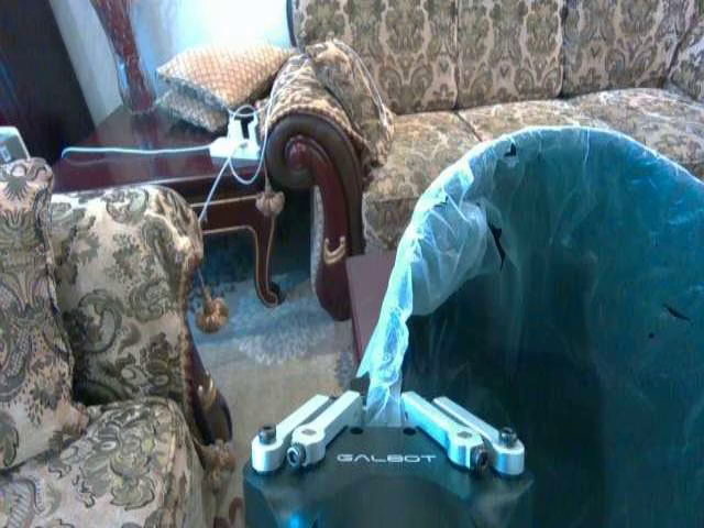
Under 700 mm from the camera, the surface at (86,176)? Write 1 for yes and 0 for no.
0
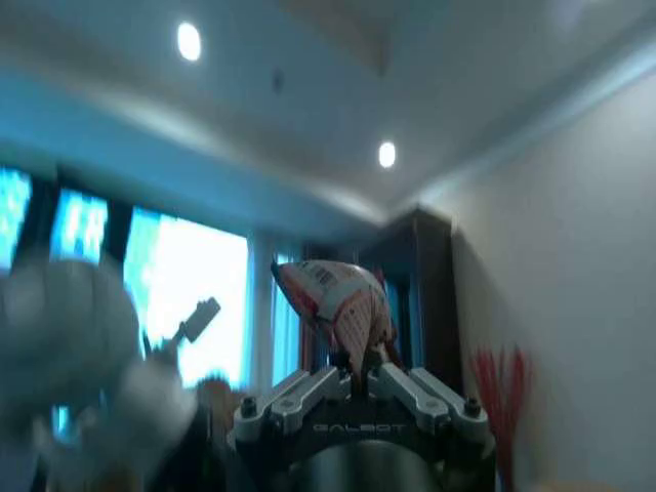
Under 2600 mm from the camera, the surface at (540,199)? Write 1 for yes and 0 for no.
1
